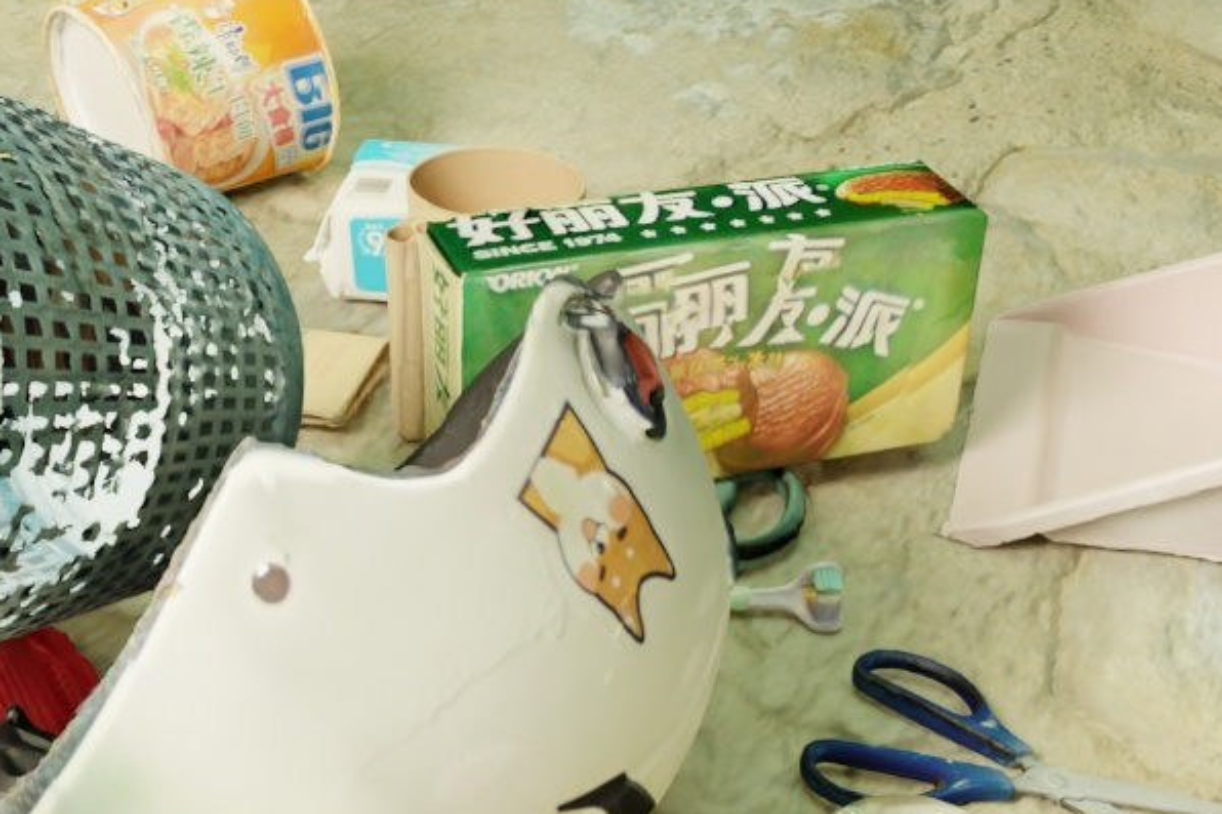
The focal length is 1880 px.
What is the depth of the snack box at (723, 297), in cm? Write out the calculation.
Endpoints: (394, 362), (974, 301)
True span ≈ 25.3 cm
Span in the image = sqrt((974 - 394)^2 + (362 - 301)^2) = 583 px
Distance from the camera = focal length * true span / span in the image = 1880 * 25.3 / 583 = 81.6 cm
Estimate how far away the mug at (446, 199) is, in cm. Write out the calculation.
Endpoints: (575, 167), (400, 438)
True span ≈ 15.2 cm
Span in the image = sqrt((575 - 400)^2 + (438 - 167)^2) = 323 px
Distance from the camera = focal length * true span / span in the image = 1880 * 15.2 / 323 = 88.5 cm
